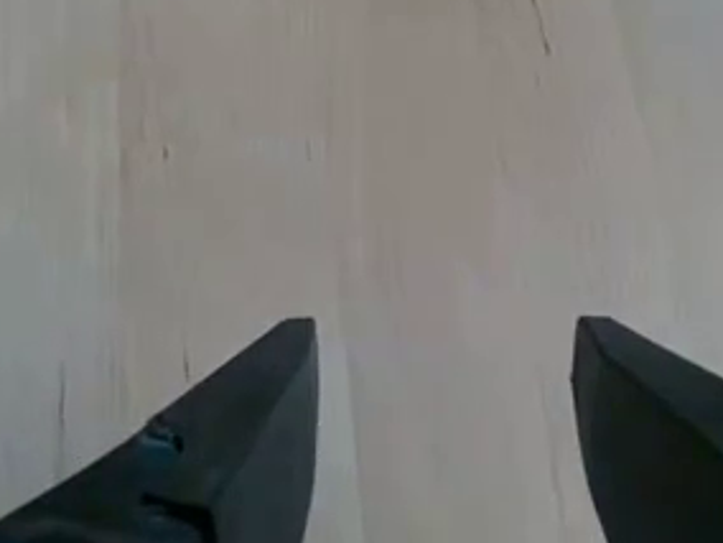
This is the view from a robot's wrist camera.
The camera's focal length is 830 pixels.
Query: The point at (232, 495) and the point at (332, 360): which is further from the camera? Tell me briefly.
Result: I'd go with the point at (332, 360).
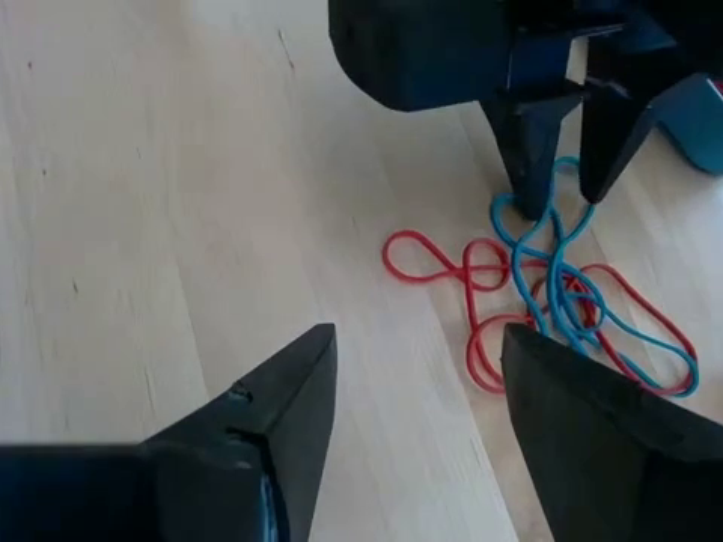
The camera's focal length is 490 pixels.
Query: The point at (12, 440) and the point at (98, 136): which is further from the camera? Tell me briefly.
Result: I'd go with the point at (98, 136).
